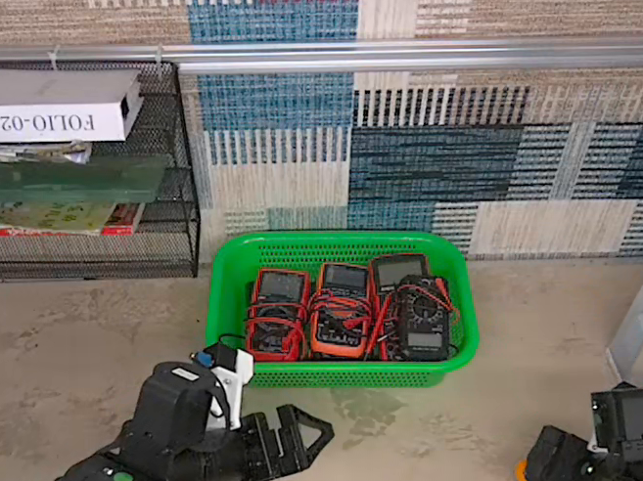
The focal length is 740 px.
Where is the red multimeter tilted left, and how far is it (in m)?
(280, 300), 1.083 m
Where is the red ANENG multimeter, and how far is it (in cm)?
(392, 271), 108.5 cm
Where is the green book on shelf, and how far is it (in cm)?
(23, 195), 95.5 cm
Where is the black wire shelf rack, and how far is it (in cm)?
(172, 234), 103.4 cm
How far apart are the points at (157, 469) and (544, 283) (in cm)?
80.7
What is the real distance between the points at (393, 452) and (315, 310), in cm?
22.9
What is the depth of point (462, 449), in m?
1.015
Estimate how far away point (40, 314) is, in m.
1.181
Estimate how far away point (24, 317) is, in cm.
118.6
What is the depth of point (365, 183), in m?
1.152
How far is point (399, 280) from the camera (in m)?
1.027
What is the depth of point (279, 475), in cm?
71.3
